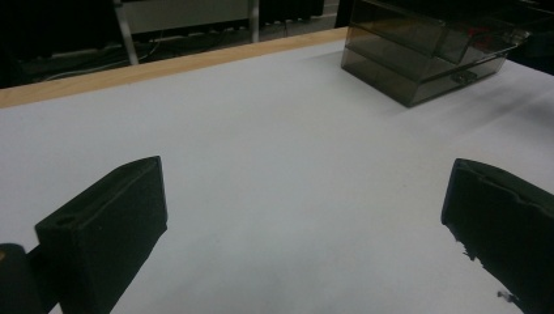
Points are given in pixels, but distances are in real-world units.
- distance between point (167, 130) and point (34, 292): 27cm
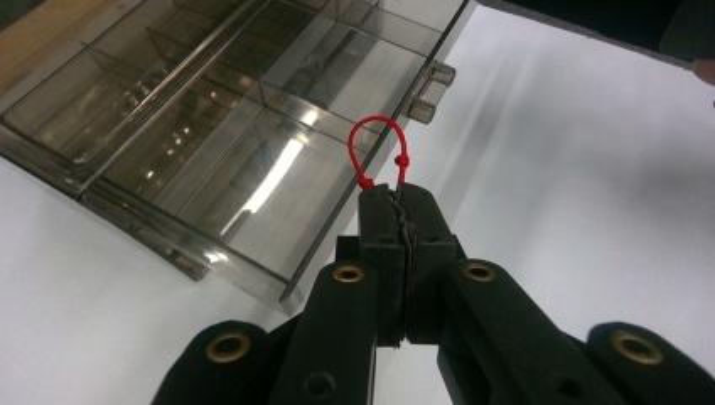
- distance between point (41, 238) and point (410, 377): 23cm
